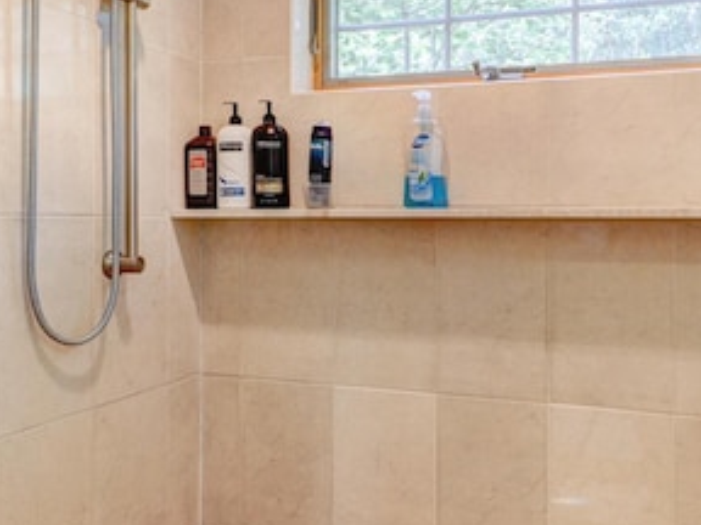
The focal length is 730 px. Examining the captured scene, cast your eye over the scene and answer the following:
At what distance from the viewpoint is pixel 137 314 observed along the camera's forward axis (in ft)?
5.47

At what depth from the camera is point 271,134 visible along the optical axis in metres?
1.73

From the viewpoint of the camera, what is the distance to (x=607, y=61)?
5.26ft

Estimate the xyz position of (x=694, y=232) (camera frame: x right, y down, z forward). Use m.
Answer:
(0.71, -0.06, 1.47)

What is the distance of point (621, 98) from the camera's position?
1.50 meters

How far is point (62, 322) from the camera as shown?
1462 millimetres

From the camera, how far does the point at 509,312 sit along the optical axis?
63.4 inches

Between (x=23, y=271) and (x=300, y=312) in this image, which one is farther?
(x=300, y=312)

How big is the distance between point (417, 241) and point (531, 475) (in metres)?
0.58

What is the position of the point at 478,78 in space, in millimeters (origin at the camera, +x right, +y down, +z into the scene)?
(299, -427, 1676)

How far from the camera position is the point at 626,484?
154 centimetres

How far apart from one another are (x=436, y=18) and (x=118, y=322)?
103 centimetres

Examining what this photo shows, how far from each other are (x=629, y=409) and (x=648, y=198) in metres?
0.45

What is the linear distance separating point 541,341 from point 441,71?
0.68 m

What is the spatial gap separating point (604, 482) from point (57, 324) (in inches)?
46.1

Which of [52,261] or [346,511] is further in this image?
[346,511]

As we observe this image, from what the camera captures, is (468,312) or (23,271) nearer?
(23,271)

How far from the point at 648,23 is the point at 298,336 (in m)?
1.08

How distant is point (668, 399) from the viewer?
150 centimetres

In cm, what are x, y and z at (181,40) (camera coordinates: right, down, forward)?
(-41, -54, 179)

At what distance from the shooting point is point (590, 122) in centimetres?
153
